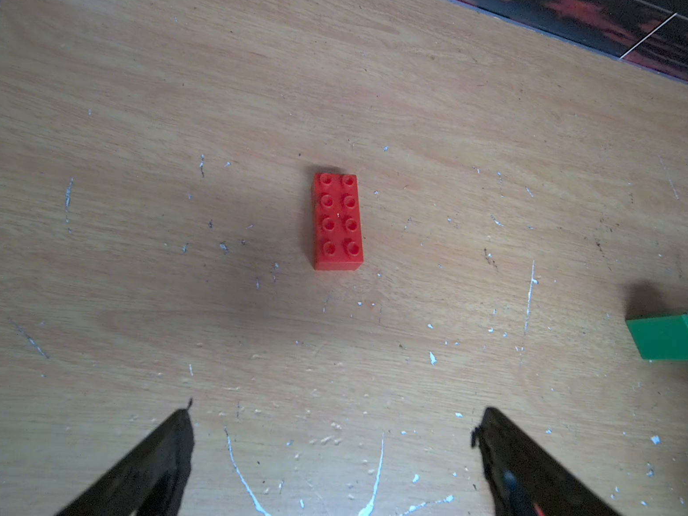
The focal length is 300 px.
How far ahead, along the approach direction, is the long red brick at 339,220 from the gripper fingers, in inches? No need to be exact.
5 inches
hand lined up w/ the long red brick at 339,220 to within 1.2 inches? True or false?
True
